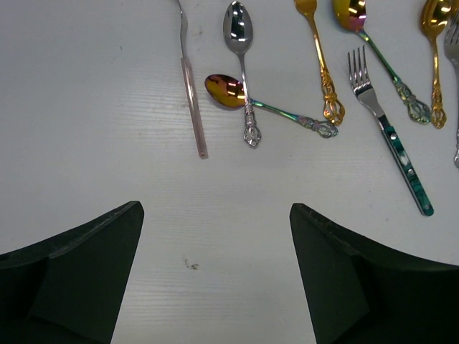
the teal-handled fork near (359, 78) forward separation from the gripper tips along the gripper's pointing direction:
22.1 cm
the thin teal utensil handle near (389, 132) separation from fingertips:
27.1 cm
hand lateral shift for the teal-handled fork near (359, 78):
right by 16.3 cm
